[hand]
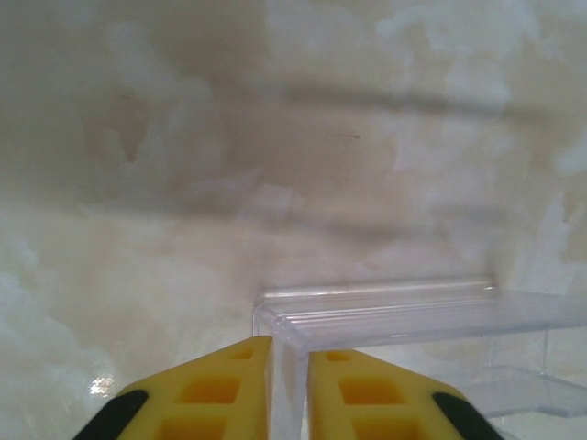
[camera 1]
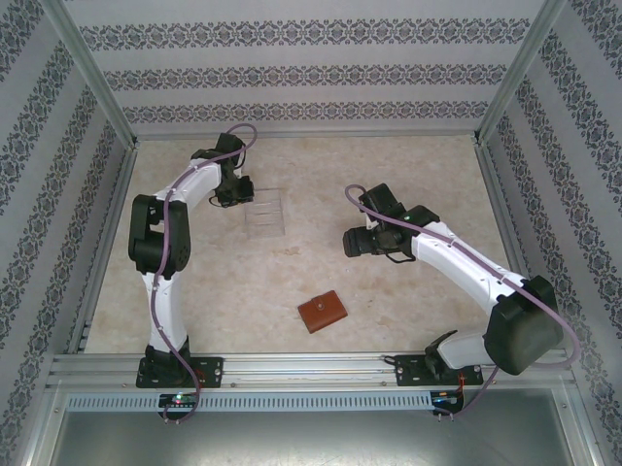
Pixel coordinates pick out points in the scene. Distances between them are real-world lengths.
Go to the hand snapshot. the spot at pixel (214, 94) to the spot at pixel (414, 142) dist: 7.4cm
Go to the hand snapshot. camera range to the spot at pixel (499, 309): 14.9cm
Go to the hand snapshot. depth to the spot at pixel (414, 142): 13.4cm
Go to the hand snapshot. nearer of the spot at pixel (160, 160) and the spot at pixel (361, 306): the spot at pixel (160, 160)
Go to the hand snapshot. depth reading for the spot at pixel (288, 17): 11.6cm
